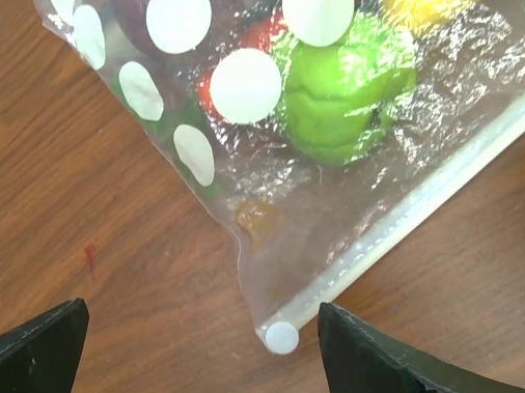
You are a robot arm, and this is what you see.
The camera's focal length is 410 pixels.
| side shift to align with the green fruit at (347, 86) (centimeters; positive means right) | +5.8 |
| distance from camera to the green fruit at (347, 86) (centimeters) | 16.1 |
